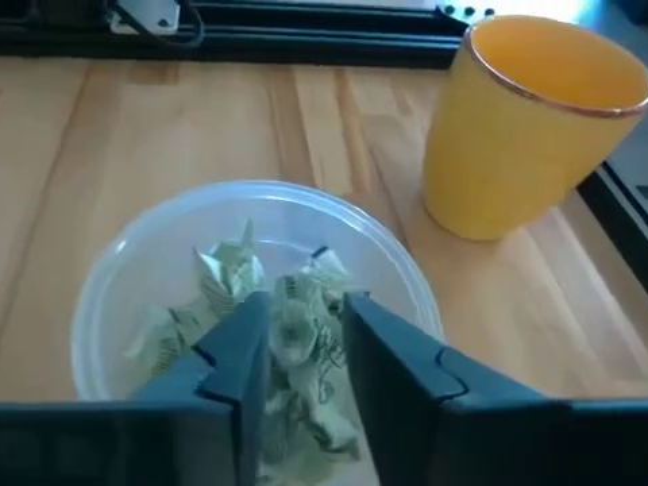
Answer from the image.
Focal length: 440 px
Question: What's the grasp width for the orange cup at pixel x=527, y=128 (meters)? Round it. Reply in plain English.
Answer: The estimated width of the orange cup at pixel x=527, y=128 is 0.08 m.

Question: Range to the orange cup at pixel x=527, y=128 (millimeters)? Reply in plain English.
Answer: The estimated depth of the orange cup at pixel x=527, y=128 from the camera is 191 mm.

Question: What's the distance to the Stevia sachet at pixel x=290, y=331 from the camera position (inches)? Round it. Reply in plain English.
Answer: The range from the camera to the Stevia sachet at pixel x=290, y=331 is 5 in.

